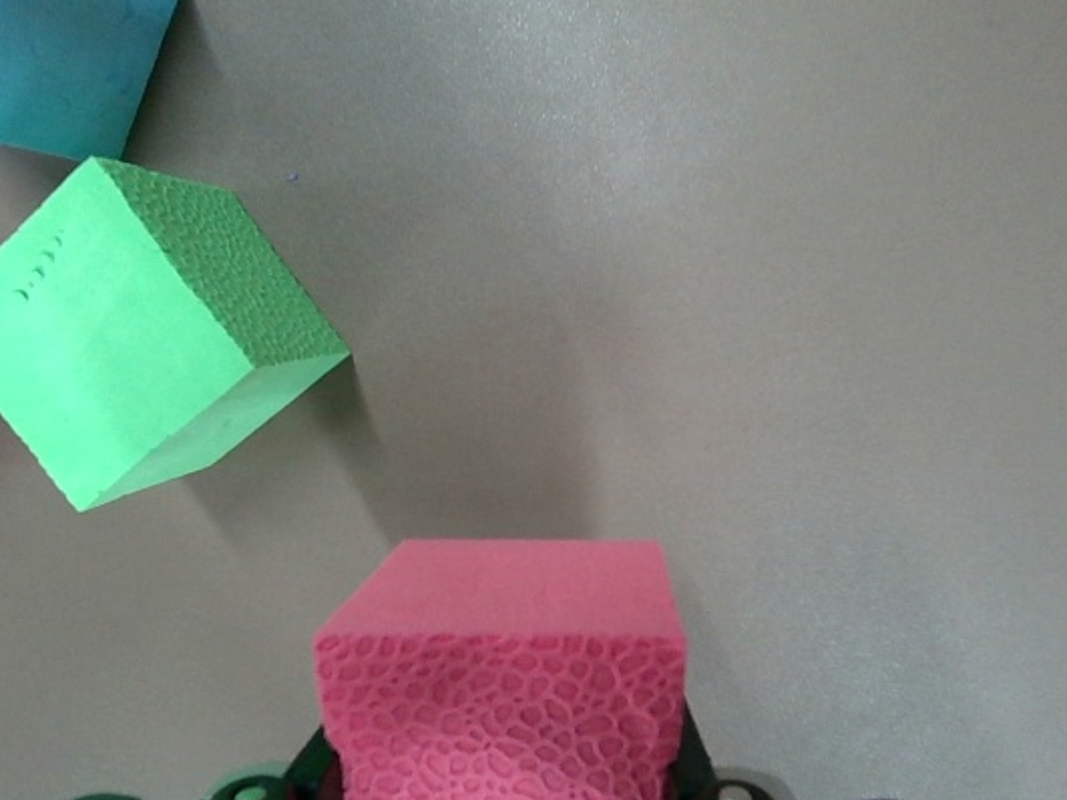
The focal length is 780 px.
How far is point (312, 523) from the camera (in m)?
0.250
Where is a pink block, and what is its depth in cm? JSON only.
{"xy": [501, 680], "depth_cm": 12.6}
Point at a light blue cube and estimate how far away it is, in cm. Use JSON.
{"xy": [31, 57], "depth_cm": 18.8}
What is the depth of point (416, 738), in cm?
12.9
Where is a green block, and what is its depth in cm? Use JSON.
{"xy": [139, 328], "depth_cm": 18.3}
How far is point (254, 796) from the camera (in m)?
0.113
